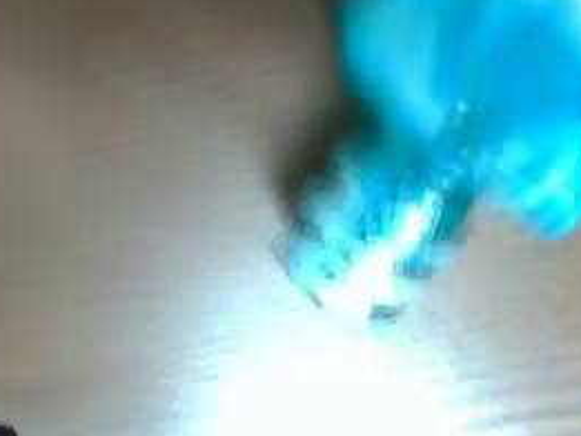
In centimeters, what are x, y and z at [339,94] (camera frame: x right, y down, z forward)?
(1.2, -3.0, 17.4)

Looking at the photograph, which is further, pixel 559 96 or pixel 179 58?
pixel 179 58

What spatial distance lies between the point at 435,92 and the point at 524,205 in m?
0.031

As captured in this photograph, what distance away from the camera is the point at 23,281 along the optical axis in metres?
0.185

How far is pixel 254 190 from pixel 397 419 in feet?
0.244

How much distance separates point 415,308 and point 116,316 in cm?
7.6

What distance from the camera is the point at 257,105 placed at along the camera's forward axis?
175 millimetres

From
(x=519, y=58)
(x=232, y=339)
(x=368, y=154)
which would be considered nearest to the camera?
(x=519, y=58)

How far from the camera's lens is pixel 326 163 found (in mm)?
179

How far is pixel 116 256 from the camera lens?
0.603 feet

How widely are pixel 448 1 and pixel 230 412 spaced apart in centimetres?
11.9

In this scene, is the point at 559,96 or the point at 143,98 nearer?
the point at 559,96

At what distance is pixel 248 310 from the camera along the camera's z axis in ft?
0.615

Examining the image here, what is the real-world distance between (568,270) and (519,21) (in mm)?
79

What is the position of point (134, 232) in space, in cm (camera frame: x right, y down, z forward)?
(-3.7, 0.4, 18.2)

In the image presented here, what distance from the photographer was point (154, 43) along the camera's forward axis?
17.1 centimetres

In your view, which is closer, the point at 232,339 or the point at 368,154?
the point at 368,154

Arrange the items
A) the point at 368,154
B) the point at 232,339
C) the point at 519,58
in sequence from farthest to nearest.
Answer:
1. the point at 232,339
2. the point at 368,154
3. the point at 519,58

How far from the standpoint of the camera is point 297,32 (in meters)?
0.171

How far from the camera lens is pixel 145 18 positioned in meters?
0.170

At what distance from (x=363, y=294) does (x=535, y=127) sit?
0.191 feet

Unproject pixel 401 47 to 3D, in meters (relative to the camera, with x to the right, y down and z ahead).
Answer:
(0.023, -0.034, 0.144)

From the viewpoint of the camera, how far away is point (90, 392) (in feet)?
0.631
